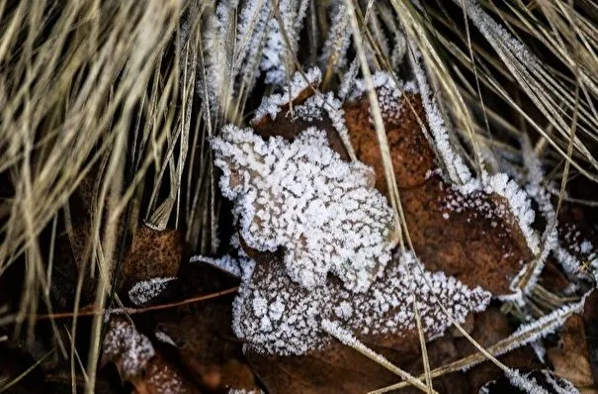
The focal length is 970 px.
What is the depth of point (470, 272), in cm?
28.3
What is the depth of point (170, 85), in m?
0.273
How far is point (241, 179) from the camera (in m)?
0.272
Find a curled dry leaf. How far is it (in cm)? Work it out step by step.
Location: (437, 202)
Endpoints: (362, 99), (508, 291)
Apparent size = sqrt((508 - 362)^2 + (291 - 99)^2) = 241 px
Actual size ≈ 7.0 cm
Depth = focal length * actual size / apparent size = 970 * 7.0 / 241 = 28.2 cm
